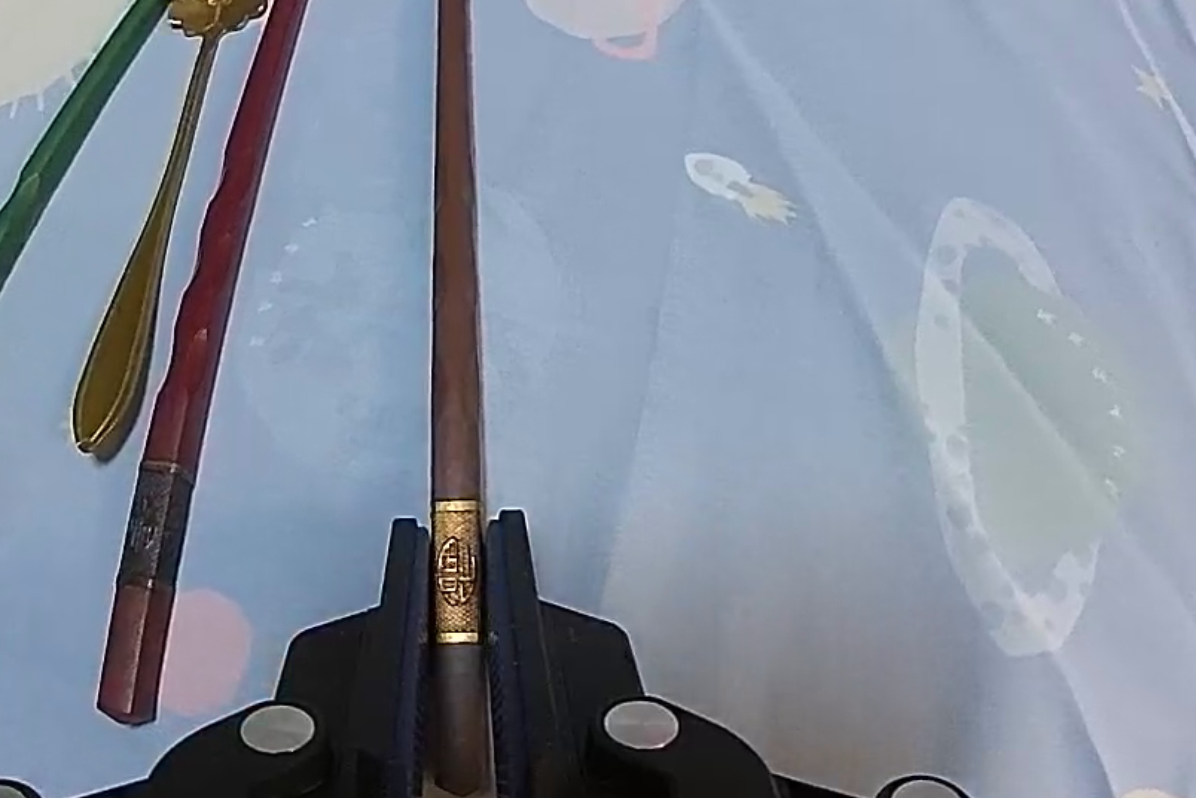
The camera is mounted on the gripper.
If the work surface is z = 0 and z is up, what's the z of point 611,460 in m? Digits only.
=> 0.00
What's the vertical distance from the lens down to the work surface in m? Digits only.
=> 0.12
